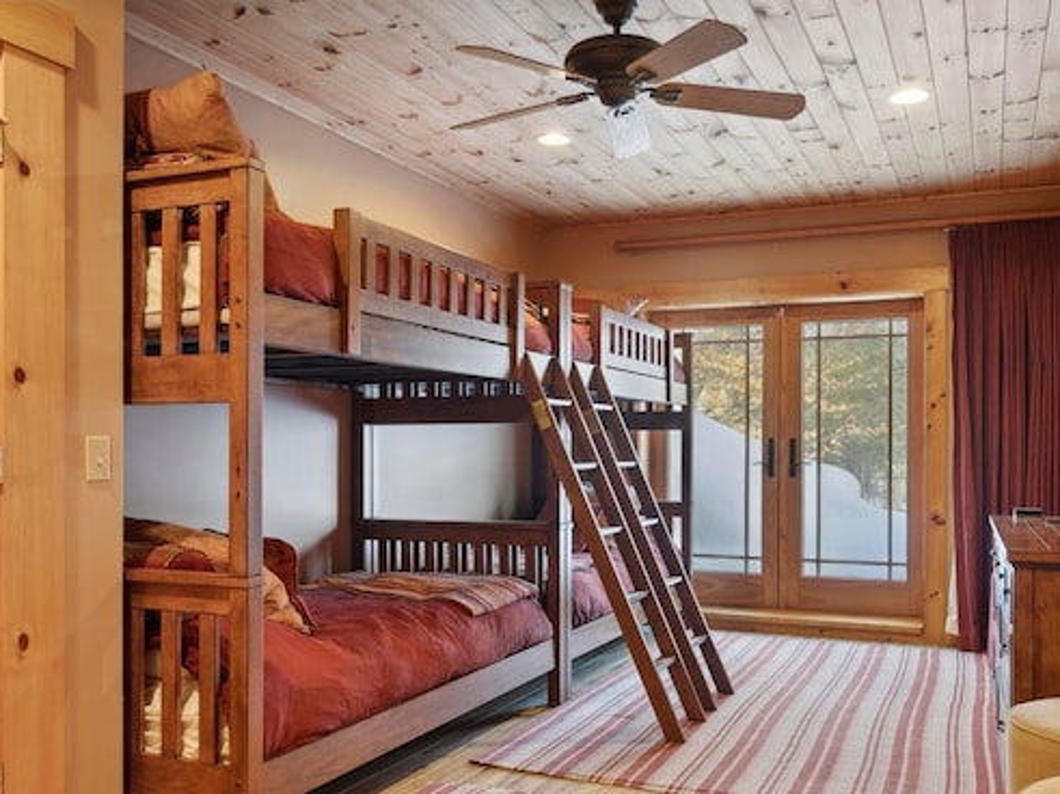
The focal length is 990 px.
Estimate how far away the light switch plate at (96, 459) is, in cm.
245.6
